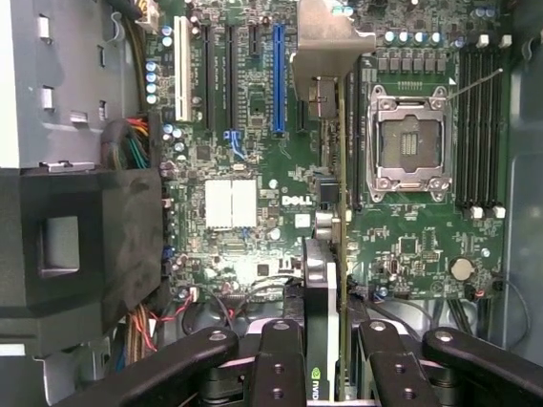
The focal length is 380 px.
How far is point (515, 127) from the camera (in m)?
0.331
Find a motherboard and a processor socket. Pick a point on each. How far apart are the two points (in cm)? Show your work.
Motherboard: at (251, 175), depth ~ 33.3 cm
Processor socket: at (407, 127), depth ~ 33.2 cm
Gap in the image plane ~ 14.5 cm
Depth gap = 33.3 - 33.2 = 0.1 cm
Total distance = sqrt(gap in the image plane**2 + depth gap**2) = sqrt(14.5**2 + 0.1**2) = 14.5 cm
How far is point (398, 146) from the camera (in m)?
0.333
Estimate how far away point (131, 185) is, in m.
0.256
